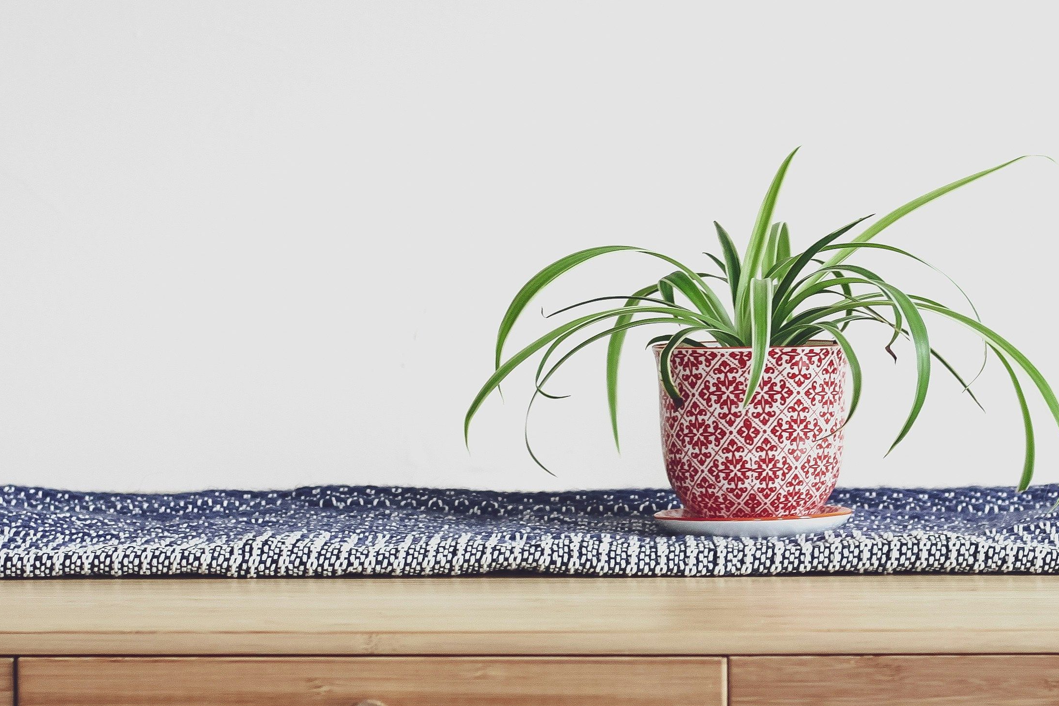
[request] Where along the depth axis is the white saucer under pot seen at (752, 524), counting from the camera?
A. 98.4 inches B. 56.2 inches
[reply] B
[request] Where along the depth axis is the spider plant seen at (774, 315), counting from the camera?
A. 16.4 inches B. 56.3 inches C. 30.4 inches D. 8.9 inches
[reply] B
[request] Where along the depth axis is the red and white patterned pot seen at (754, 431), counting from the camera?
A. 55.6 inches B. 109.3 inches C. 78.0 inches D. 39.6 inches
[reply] A
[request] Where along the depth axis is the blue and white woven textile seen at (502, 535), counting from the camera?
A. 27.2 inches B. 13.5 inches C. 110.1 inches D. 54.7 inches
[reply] D
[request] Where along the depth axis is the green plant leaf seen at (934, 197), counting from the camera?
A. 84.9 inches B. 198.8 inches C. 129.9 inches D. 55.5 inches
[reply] D
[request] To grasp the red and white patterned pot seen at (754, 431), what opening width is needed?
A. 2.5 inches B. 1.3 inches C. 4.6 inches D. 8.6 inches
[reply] C
